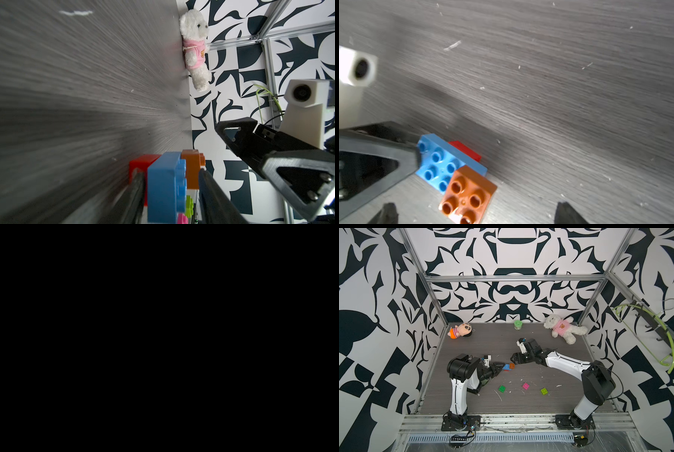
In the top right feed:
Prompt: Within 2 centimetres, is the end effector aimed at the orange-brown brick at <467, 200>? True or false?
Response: false

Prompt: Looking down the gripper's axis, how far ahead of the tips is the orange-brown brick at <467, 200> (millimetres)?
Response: 36

